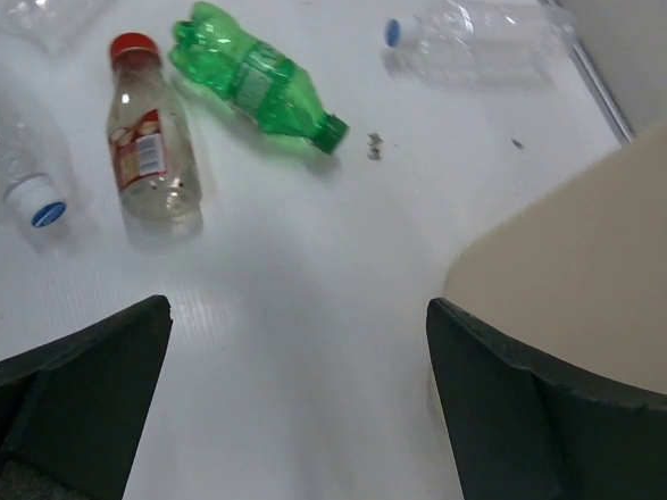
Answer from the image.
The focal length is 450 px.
Does the green bottle near [216, 53] lie on the left-hand or right-hand side of the gripper? Answer in a sentence.

The answer is left.

Find the distance between the green bottle near [216, 53] and the camera. [cm] Tell me briefly.

Approximately 35 centimeters.

